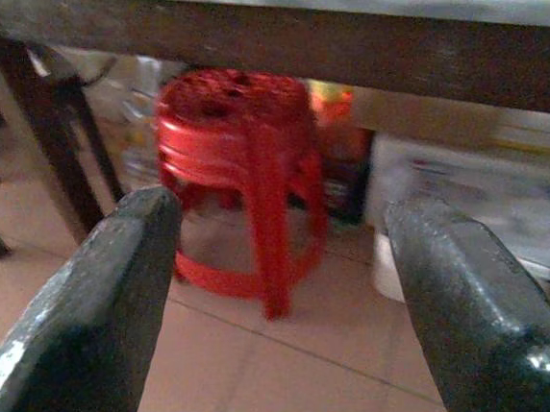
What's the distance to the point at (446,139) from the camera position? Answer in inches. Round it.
Approx. 34 in.
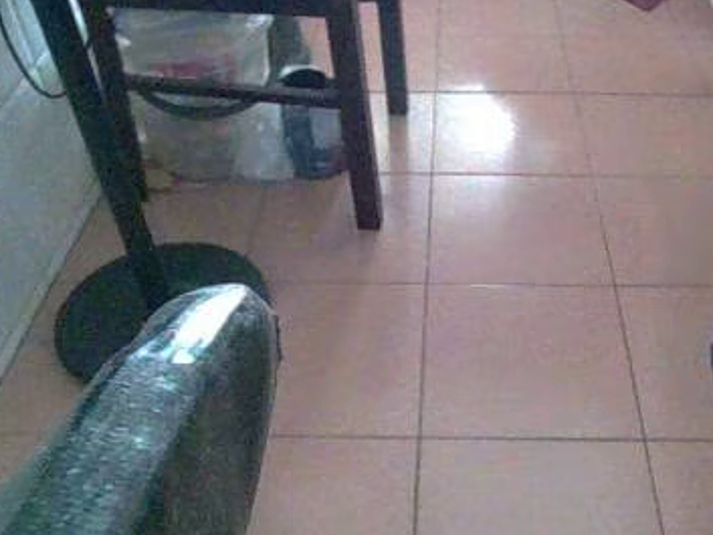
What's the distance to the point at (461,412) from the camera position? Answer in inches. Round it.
Approx. 38 in.
